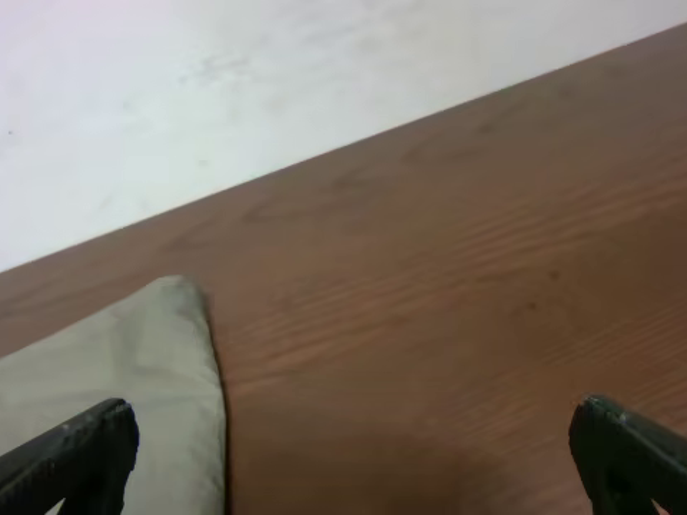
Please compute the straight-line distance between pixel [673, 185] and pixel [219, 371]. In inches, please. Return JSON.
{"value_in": 16.3}
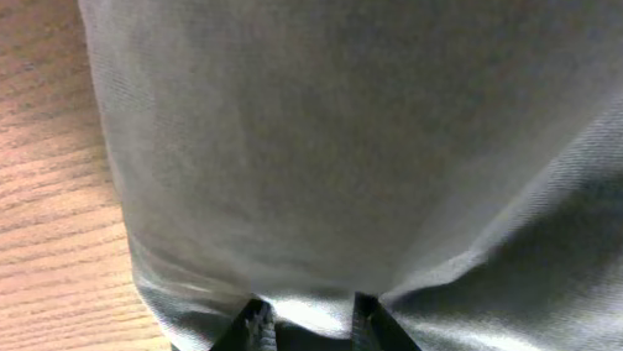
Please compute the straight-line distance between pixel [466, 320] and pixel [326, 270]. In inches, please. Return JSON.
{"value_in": 1.6}
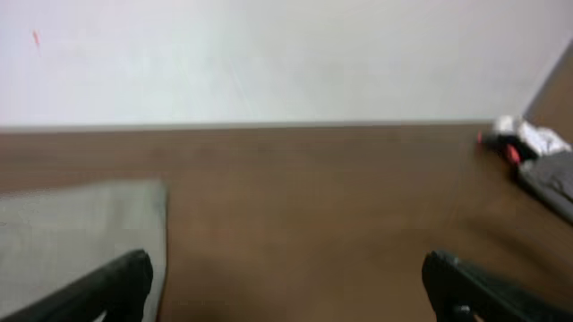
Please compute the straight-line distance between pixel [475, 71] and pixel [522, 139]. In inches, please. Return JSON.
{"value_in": 8.9}
